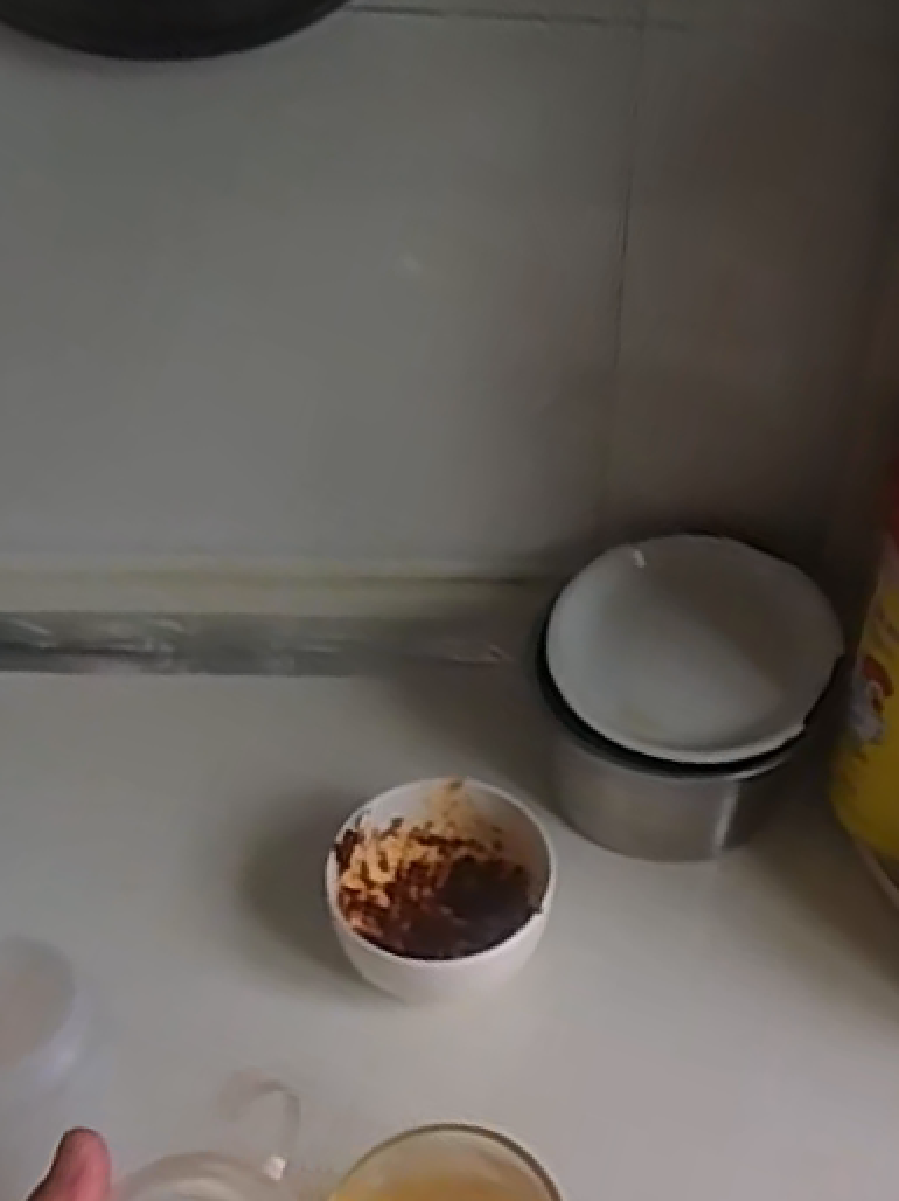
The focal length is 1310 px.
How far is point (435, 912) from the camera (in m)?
0.603
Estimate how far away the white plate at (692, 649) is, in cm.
68.5
